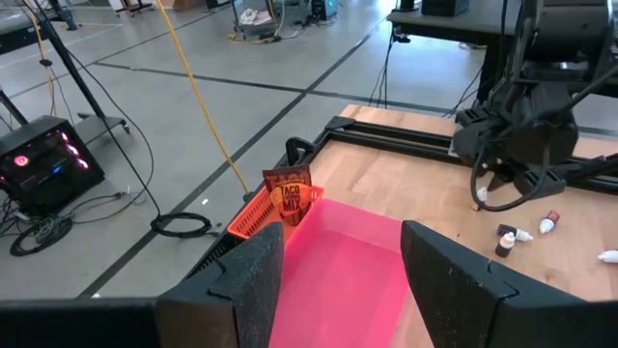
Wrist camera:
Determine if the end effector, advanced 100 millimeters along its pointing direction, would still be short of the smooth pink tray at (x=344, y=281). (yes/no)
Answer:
Yes.
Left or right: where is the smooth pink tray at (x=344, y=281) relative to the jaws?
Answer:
right
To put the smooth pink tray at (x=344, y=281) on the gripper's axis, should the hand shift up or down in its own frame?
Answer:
Down.
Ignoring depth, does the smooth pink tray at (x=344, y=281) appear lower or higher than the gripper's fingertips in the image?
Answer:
Lower.
